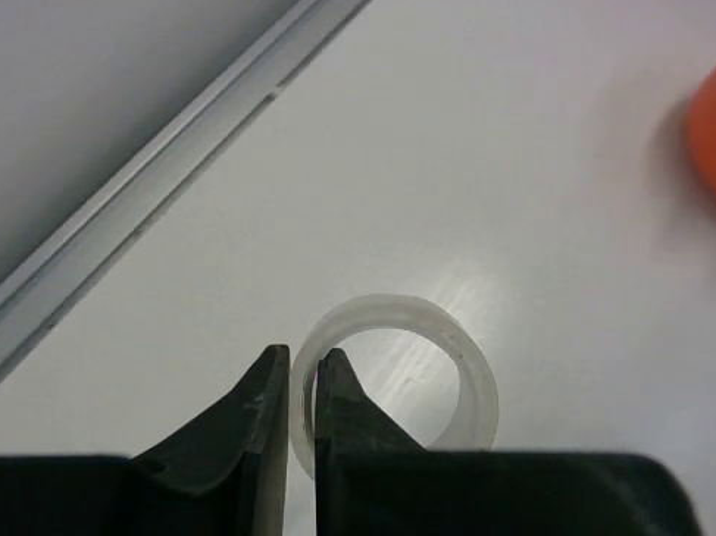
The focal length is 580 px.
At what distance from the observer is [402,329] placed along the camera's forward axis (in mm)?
362

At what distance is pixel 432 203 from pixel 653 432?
7.96 inches

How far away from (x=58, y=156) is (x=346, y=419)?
33.7 cm

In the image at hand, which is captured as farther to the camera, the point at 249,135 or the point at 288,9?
the point at 288,9

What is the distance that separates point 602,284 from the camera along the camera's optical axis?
39.6 centimetres

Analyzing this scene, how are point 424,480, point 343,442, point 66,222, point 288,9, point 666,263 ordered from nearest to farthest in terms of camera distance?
1. point 424,480
2. point 343,442
3. point 66,222
4. point 666,263
5. point 288,9

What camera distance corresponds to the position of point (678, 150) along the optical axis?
0.45 m

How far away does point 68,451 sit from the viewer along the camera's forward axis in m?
0.31

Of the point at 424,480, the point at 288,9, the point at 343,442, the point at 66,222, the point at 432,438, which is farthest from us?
the point at 288,9

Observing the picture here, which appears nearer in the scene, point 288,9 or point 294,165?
point 294,165

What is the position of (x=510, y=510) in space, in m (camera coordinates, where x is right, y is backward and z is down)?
(0.009, -0.032, 0.014)

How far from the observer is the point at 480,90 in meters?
0.45

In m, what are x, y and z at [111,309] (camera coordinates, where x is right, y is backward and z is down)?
(-0.152, -0.343, 0.025)

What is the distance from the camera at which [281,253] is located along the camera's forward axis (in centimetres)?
37.3

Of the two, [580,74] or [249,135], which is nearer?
[249,135]

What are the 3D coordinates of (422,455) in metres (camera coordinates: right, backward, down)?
(0.004, -0.034, 0.011)

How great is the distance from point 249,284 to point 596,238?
0.24 m

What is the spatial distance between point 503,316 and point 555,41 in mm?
242

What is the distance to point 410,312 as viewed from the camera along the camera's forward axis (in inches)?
14.40

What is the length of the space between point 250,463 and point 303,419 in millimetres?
71

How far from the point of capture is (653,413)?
366 millimetres

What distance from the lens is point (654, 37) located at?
491 mm

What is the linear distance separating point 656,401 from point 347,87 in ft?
0.98
